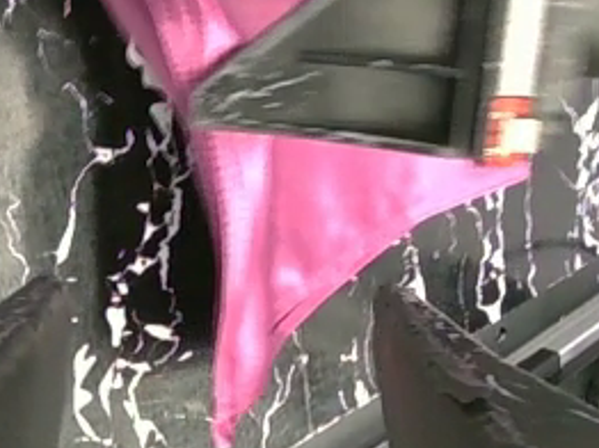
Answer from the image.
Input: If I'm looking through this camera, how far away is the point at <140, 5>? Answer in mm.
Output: That's 259 millimeters.
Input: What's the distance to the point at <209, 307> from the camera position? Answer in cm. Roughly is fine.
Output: It's about 34 centimeters away.
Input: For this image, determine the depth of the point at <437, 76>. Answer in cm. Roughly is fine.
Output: Looks like 26 centimeters.
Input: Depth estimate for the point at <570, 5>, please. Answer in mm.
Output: Around 233 millimeters.
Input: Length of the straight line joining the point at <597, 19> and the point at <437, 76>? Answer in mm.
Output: Estimated: 45 millimeters.
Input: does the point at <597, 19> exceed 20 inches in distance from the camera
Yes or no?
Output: No
